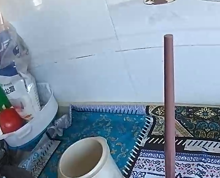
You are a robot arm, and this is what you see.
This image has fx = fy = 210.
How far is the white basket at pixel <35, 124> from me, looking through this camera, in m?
0.481 m.
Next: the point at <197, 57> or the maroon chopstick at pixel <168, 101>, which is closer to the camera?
The maroon chopstick at pixel <168, 101>.
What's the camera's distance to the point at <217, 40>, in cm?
30.2 cm.
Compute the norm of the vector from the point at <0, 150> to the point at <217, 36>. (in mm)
561 mm.
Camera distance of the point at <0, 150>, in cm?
49.1 cm.
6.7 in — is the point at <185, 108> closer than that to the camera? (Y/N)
N.
